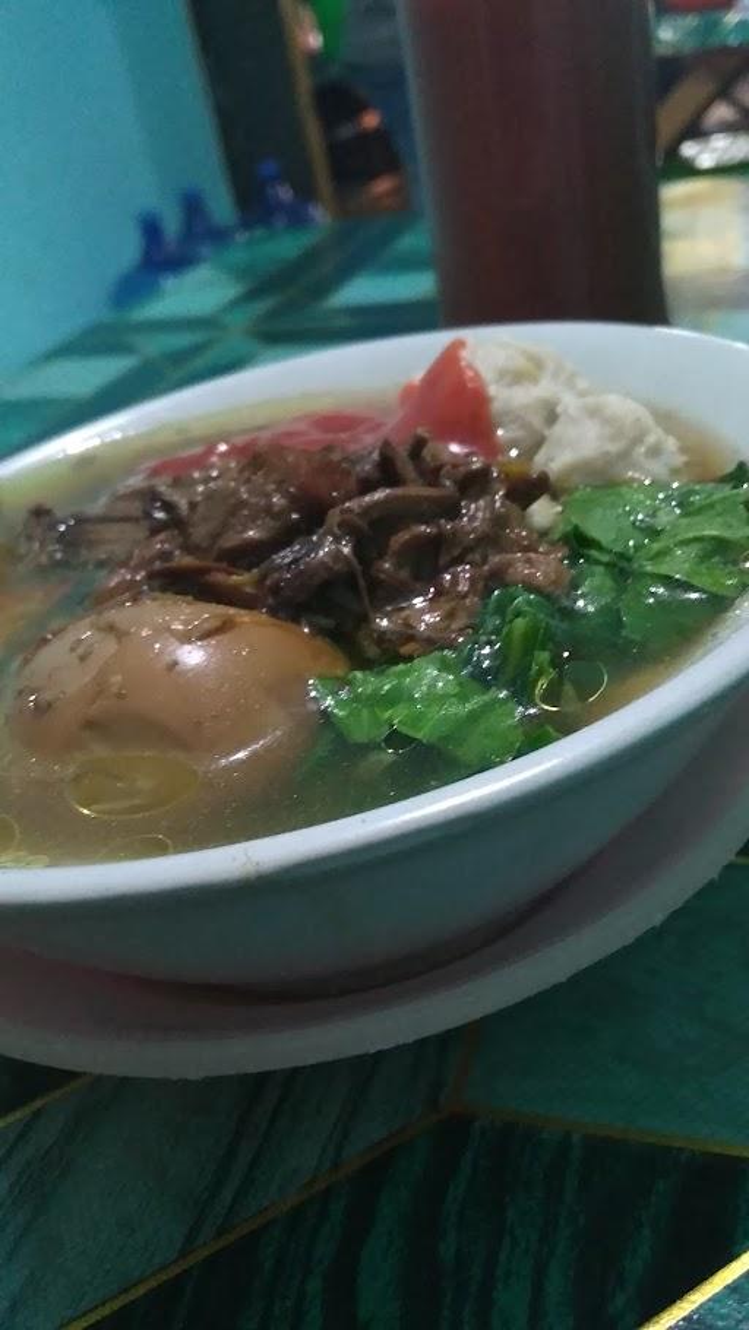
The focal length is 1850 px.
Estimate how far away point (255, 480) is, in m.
0.315
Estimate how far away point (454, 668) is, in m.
0.273
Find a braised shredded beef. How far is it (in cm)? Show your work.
Pixel: (322, 541)
Endpoints: (24, 532), (559, 550)
Apparent size = sqrt((559 - 24)^2 + (550 - 532)^2) = 535 px
True size: about 8.8 cm
Depth = focal length * true size / apparent size = 1850 * 8.8 / 535 = 30.4 cm
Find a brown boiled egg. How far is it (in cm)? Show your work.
Pixel: (171, 697)
Endpoints: (13, 709), (347, 668)
Apparent size = sqrt((347 - 13)^2 + (709 - 668)^2) = 337 px
True size: about 5.0 cm
Depth = focal length * true size / apparent size = 1850 * 5.0 / 337 = 27.4 cm
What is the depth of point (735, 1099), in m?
0.237
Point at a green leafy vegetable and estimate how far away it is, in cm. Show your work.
Pixel: (426, 709)
Endpoints: (315, 687), (522, 731)
Apparent size = sqrt((522 - 315)^2 + (731 - 687)^2) = 212 px
True size: about 3.1 cm
Depth = focal length * true size / apparent size = 1850 * 3.1 / 212 = 27.1 cm
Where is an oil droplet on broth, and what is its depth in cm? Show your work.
Pixel: (130, 784)
Endpoints: (66, 789), (199, 776)
Apparent size = sqrt((199 - 66)^2 + (789 - 776)^2) = 134 px
True size: about 1.9 cm
Depth = focal length * true size / apparent size = 1850 * 1.9 / 134 = 26.2 cm
